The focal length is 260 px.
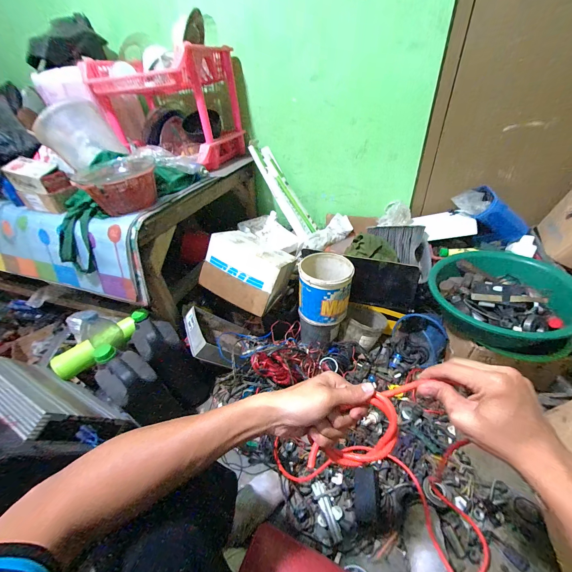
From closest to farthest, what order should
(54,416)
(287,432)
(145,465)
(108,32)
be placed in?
(145,465) < (287,432) < (54,416) < (108,32)

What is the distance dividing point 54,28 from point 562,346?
181.8cm

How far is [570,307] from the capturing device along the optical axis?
66.3 cm

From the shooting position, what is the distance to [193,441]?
10.95 inches

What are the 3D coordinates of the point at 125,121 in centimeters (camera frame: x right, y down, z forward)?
(-62.9, -64.3, 100.2)

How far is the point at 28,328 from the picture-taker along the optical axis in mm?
1177

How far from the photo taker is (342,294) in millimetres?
835

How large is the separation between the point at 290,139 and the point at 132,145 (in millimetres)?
649

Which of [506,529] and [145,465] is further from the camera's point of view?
[506,529]

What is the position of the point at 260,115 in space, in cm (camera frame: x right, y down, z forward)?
(-10.4, -70.3, 105.4)

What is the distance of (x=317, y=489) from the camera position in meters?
0.66

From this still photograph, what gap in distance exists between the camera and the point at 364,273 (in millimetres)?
913

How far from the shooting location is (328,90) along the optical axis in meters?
0.92

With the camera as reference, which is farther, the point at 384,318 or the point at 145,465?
the point at 384,318

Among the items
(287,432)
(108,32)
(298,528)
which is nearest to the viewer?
(287,432)

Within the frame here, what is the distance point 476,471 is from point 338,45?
130.8 cm

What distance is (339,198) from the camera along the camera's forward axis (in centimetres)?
112.7

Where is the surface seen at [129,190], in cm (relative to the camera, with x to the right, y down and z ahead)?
(-40.6, -24.8, 66.4)

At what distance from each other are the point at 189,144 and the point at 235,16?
439mm

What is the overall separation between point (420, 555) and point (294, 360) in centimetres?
51.3

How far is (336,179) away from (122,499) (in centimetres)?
112.8

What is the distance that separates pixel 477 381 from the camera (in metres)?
0.26
